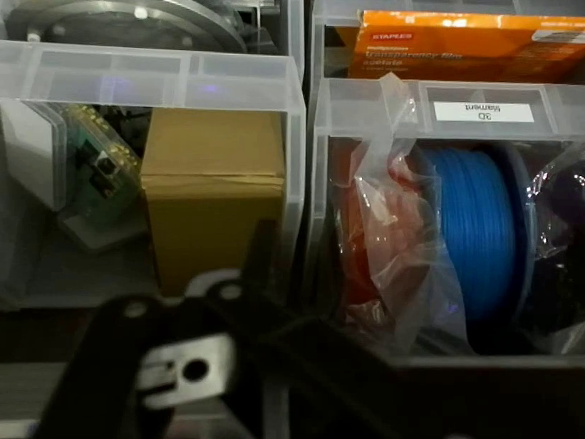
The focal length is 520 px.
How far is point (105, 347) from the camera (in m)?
0.095
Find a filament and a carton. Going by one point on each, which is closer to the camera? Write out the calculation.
Filament: at (477, 233), depth ≈ 42.0 cm
Carton: at (215, 167), depth ≈ 36.5 cm
Comparison: 36.5 < 42.0
Closer to the camera: carton
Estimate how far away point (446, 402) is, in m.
0.077
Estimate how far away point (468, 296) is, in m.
0.428
